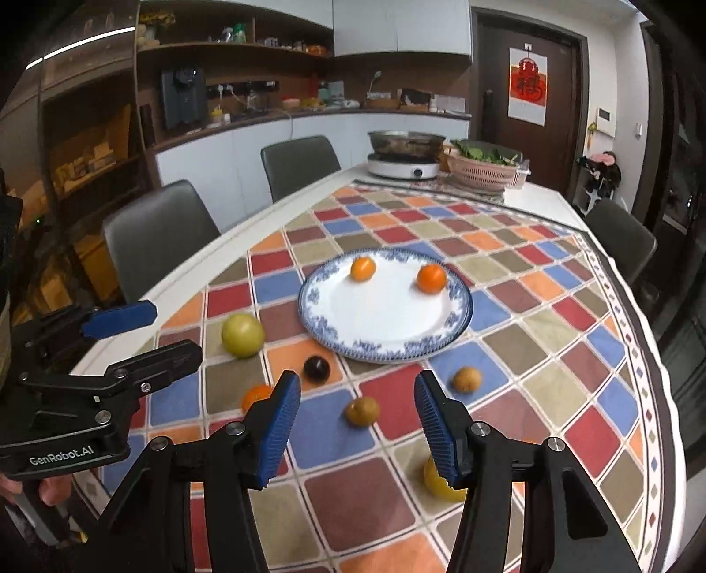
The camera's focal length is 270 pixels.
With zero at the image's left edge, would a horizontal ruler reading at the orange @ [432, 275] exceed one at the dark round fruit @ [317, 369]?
yes
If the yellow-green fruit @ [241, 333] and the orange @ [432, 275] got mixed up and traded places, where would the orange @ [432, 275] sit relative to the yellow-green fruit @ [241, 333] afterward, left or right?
left
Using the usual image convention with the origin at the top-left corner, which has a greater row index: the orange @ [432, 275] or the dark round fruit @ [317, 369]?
the dark round fruit
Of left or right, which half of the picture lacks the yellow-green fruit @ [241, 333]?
right
